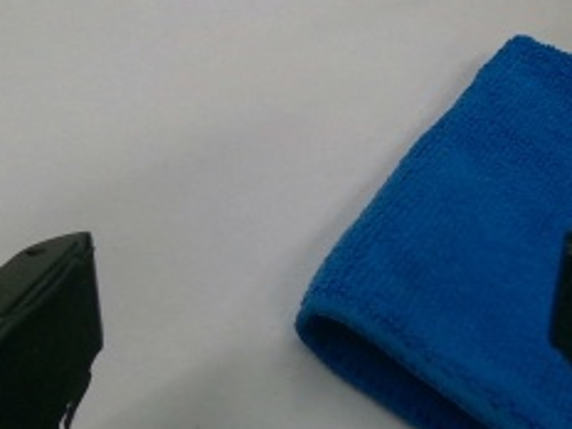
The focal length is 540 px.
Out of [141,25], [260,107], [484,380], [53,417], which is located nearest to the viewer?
[53,417]

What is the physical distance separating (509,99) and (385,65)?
2.06 inches

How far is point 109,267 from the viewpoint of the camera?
0.156 m

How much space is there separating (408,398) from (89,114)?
143mm

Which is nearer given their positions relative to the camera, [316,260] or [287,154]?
[316,260]

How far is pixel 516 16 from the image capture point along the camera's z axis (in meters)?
0.258

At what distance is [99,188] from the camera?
0.173 meters

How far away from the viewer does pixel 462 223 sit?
163 millimetres

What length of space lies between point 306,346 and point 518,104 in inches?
4.77

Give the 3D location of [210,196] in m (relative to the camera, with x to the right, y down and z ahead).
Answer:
(-0.025, -0.006, 0.176)

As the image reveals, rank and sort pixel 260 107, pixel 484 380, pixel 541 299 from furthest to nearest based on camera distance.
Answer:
1. pixel 260 107
2. pixel 541 299
3. pixel 484 380

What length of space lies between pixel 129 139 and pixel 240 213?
5.0 cm

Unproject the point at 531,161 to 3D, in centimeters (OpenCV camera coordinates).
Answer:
(8.3, -1.8, 18.4)

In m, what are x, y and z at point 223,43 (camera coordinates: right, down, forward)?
(-0.026, -0.071, 0.224)

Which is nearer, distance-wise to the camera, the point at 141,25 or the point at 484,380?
the point at 484,380

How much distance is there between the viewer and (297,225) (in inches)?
6.78

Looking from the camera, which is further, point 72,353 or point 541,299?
point 541,299

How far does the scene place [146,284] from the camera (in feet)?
0.506

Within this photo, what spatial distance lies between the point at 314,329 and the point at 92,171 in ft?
0.298

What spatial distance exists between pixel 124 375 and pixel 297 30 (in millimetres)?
162

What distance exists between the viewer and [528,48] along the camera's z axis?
0.706ft

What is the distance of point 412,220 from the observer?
0.159 meters

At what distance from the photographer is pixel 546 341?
145 millimetres
